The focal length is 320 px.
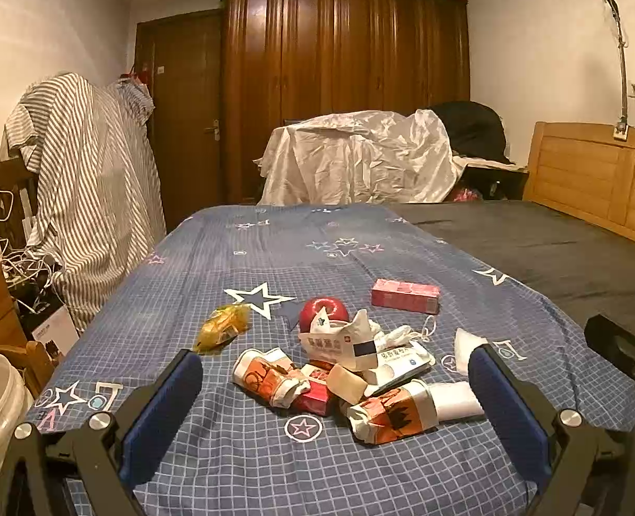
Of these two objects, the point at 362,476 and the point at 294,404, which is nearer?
the point at 362,476

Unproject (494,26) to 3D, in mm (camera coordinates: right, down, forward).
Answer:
(1282, -1760, 1673)

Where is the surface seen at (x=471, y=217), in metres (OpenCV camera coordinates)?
(0.670, -0.183, 1.288)

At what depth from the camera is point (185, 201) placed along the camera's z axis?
8.520ft

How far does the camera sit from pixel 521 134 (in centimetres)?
167.9

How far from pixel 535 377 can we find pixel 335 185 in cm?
150.0

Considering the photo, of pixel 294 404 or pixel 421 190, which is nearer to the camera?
pixel 294 404

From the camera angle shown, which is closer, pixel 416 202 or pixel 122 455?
pixel 122 455

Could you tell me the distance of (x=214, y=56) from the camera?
7.352 feet

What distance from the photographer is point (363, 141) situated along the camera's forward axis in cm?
169.1

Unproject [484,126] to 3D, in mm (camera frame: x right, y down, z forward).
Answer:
(1095, -886, 1806)

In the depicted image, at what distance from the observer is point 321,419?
0.320 metres

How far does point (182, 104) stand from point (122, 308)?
94.58 inches

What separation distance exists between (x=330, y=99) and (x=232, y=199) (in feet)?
3.237

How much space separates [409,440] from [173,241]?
89.3 centimetres

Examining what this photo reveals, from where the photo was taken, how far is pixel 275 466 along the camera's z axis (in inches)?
10.13

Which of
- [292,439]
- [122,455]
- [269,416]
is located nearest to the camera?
[122,455]

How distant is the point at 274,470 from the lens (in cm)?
25.2

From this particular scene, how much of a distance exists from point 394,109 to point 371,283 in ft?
6.239

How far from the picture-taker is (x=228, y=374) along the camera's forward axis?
1.292 ft

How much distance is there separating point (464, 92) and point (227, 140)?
74.07 inches

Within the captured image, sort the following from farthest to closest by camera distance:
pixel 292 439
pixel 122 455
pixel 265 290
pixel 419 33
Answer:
1. pixel 419 33
2. pixel 265 290
3. pixel 292 439
4. pixel 122 455

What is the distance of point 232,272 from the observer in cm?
72.5
